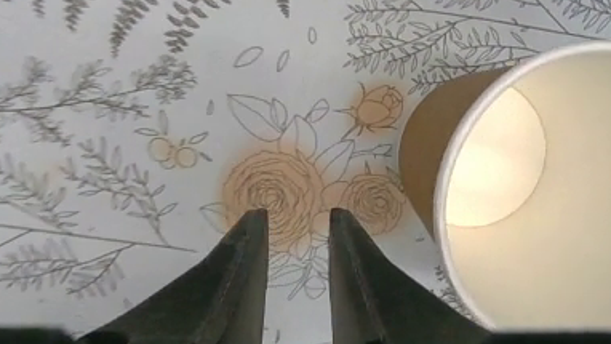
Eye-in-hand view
### Does the end effector have to travel left to line up with the paper cup at <570, 176>?
[A] Yes
[B] No
[B]

### How far away along the pointing direction is the paper cup at <570, 176> from the gripper fingertips?
[A] 0.038 m
[B] 0.065 m
[B]

